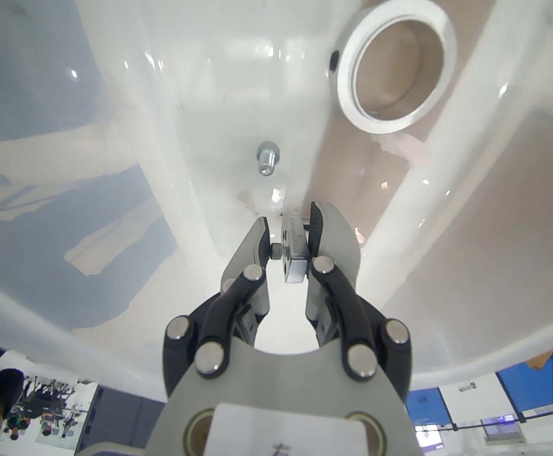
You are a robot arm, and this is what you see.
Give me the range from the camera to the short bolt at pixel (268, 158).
About 11.3 cm
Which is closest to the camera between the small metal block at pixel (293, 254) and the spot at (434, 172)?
The small metal block at pixel (293, 254)
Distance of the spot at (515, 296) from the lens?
About 11.9 cm
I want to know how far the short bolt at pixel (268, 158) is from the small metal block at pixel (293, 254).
About 5.4 cm
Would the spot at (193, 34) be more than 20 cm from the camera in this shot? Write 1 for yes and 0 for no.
0
